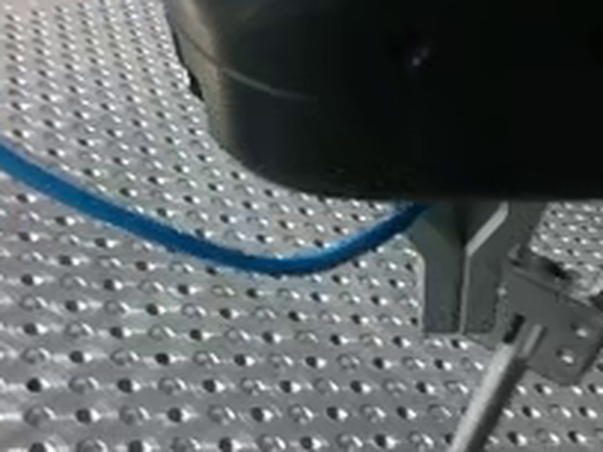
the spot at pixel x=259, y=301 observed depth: 368 millimeters
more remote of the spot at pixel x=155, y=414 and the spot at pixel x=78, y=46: The spot at pixel x=78, y=46
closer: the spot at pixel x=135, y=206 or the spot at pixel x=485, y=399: The spot at pixel x=485, y=399
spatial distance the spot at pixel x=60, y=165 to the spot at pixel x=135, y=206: 41 millimeters
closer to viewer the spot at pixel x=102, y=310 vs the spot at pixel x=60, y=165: The spot at pixel x=102, y=310
